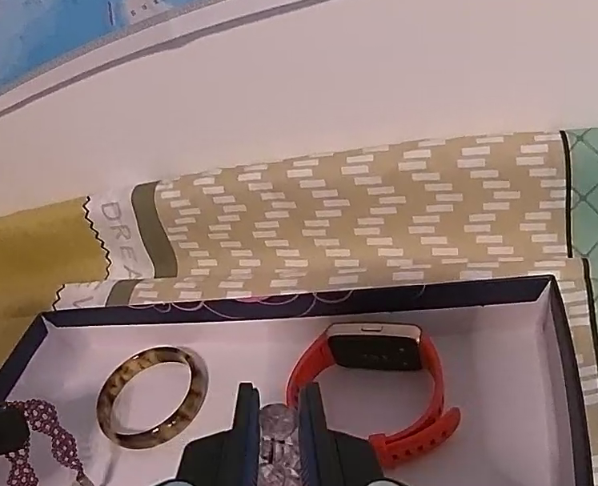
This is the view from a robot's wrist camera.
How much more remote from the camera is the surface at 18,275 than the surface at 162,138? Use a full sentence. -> Measured from the camera, the surface at 18,275 sits behind the surface at 162,138 by 3.1 in.
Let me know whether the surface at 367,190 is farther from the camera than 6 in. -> Yes.
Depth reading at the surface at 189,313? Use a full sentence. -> From where the picture was taken, the surface at 189,313 is about 10.0 in away.
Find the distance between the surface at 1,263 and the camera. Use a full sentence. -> The distance between the camera and the surface at 1,263 comes out to 16.9 in.
